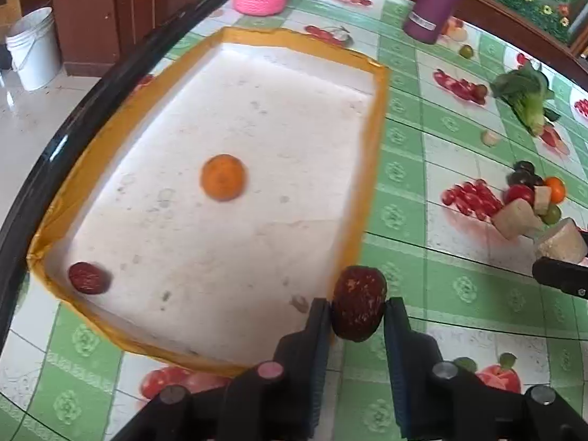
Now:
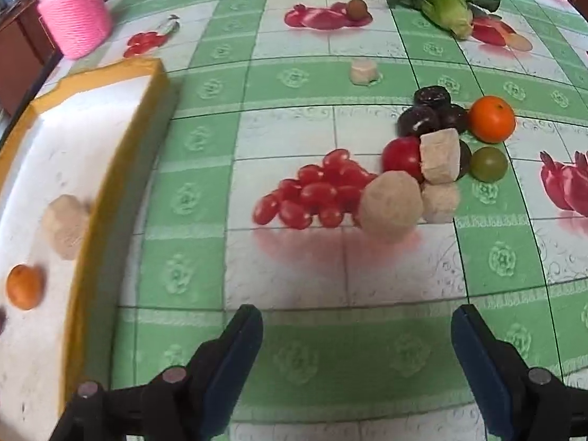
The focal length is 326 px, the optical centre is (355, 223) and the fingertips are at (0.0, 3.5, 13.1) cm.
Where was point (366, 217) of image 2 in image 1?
[508, 220]
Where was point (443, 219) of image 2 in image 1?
[531, 236]
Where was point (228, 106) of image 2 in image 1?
[412, 123]
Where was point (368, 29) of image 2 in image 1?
[484, 108]
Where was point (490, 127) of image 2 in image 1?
[554, 194]
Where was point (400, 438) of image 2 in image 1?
[512, 347]
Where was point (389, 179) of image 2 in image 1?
[522, 203]
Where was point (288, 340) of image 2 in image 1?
[462, 274]
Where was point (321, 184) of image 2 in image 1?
[474, 195]
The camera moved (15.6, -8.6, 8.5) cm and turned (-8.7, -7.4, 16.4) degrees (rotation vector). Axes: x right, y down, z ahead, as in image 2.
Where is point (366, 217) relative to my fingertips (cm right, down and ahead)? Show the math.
Match in image 1: (508, 220)
Lens distortion: too large to triangulate
Estimated depth: about 16.4 cm
Right of the camera = (x - centre x) * depth / focal length = (366 - 355) * 16.4 / 326 = 0.6 cm
Down from the camera = (y - centre y) * depth / focal length = (217 - 223) * 16.4 / 326 = -0.3 cm
From the fingertips = (right, down, depth) - fingertips = (0.6, -0.3, 16.4) - (0.0, 3.5, 13.1) = (0.6, -3.8, 3.3) cm
Would the fingertips close on that exact spot? no
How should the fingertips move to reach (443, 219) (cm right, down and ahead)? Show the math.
Match in image 1: (531, 236)
Lens distortion: too large to triangulate
Estimated depth: about 18.5 cm
Right of the camera = (x - centre x) * depth / focal length = (443 - 355) * 18.5 / 326 = 5.0 cm
Down from the camera = (y - centre y) * depth / focal length = (219 - 223) * 18.5 / 326 = -0.2 cm
From the fingertips = (right, down, depth) - fingertips = (5.0, -0.2, 18.5) - (0.0, 3.5, 13.1) = (5.0, -3.7, 5.4) cm
Would the fingertips close on that exact spot? no
